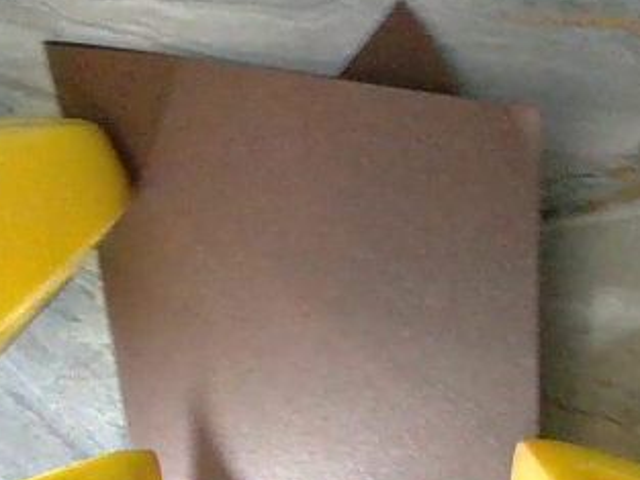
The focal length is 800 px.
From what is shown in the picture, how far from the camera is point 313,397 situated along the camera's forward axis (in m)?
0.12

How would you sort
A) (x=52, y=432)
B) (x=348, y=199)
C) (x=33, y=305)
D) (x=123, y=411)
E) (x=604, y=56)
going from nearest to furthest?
(x=604, y=56) < (x=348, y=199) < (x=33, y=305) < (x=123, y=411) < (x=52, y=432)

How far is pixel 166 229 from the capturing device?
0.13 metres

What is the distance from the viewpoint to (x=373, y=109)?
9.5 cm

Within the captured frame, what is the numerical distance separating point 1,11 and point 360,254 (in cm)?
8.5

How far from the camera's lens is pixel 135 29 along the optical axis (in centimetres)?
12.0

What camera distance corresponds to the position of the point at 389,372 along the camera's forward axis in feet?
0.36

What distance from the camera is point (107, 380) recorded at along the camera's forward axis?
0.577 feet

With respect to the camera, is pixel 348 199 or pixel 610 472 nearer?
pixel 610 472

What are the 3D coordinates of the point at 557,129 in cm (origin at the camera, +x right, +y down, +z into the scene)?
(2.5, -1.2, 8.3)

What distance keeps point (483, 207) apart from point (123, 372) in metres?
0.10

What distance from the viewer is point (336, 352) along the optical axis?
0.379 feet

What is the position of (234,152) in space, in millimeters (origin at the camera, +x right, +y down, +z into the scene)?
(-12, -13, 114)

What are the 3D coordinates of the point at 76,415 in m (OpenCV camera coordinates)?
(-0.058, 0.042, 0.194)

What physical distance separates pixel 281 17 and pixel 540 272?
4.5 cm

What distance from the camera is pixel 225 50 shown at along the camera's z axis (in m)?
0.11

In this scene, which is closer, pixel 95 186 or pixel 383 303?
pixel 383 303

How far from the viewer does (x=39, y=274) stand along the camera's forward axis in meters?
0.12

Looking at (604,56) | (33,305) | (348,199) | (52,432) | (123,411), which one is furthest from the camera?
(52,432)

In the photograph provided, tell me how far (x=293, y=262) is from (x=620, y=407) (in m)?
0.05

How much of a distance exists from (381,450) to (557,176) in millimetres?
51

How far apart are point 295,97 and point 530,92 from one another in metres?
0.03

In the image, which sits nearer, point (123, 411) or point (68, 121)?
point (68, 121)
